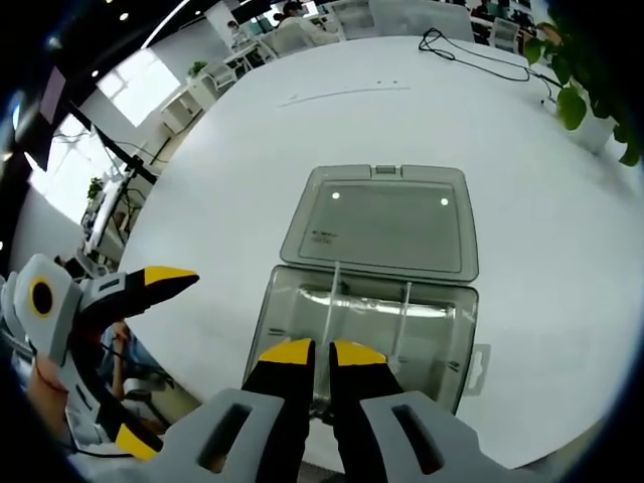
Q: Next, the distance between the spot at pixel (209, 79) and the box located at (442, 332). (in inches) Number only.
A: 158.7
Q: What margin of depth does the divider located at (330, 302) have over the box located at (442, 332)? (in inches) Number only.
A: 1.5
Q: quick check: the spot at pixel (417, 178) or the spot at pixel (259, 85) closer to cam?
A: spot at pixel (417, 178)
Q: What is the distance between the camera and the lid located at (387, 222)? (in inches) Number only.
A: 7.0
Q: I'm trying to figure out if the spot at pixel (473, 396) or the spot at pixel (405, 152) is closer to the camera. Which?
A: spot at pixel (473, 396)
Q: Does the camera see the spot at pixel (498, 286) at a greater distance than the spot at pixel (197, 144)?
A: No
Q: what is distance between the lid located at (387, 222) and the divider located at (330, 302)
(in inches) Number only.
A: 3.4
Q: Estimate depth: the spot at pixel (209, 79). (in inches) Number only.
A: 91.0
